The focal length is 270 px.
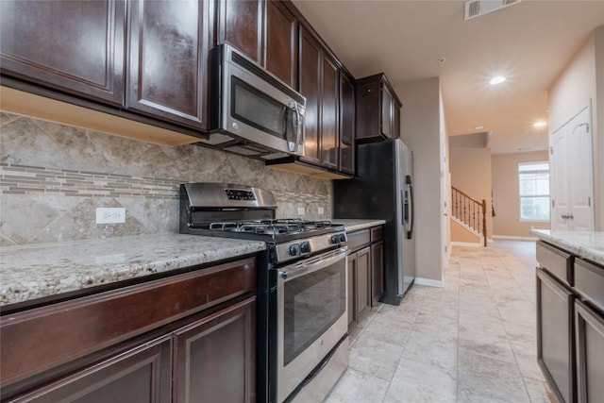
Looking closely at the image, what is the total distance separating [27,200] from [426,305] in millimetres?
3211

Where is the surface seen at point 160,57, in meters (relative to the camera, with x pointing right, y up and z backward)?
(-0.62, 0.63, -1.20)

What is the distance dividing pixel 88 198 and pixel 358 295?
1.94 meters

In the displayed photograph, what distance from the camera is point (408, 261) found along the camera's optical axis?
3.25 meters

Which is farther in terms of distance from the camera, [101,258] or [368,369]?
[368,369]

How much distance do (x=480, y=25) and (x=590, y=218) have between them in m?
2.21

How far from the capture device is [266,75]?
164cm

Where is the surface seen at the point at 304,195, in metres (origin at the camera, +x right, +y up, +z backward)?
(0.02, 0.06, -2.84)

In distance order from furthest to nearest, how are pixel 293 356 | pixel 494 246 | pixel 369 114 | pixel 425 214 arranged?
pixel 494 246, pixel 425 214, pixel 369 114, pixel 293 356

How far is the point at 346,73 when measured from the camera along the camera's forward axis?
2.98m

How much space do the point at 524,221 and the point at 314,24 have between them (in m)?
9.51

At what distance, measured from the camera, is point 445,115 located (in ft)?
16.8

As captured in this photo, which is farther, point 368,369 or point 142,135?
point 368,369

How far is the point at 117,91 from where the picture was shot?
41.5 inches

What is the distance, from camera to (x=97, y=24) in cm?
99

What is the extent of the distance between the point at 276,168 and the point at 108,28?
5.06 ft

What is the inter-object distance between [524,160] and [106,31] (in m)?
11.0

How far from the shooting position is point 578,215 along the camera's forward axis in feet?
9.95

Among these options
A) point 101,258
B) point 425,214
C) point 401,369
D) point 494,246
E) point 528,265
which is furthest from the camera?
point 494,246

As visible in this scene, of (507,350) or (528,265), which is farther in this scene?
(528,265)

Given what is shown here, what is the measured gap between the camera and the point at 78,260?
0.80m

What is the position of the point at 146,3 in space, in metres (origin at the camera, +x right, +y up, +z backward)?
(-0.65, 0.83, -1.15)

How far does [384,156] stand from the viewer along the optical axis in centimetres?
300
